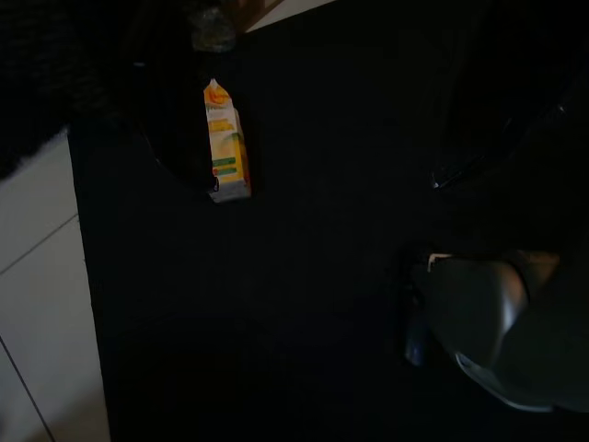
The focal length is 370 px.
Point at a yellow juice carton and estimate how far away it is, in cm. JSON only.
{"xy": [225, 137], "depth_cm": 61.8}
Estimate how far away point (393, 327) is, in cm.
56.8
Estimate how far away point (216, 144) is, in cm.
61.4
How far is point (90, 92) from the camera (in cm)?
68.1
